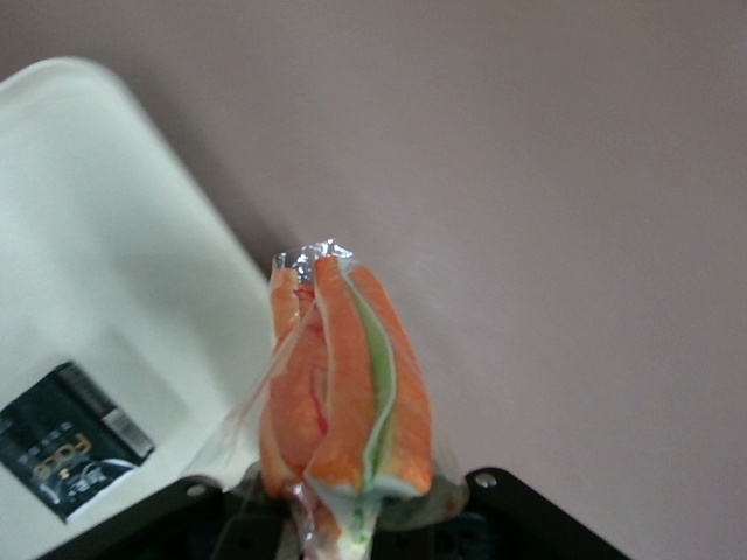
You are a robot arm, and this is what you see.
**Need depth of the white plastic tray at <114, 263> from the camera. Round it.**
~0.27 metres

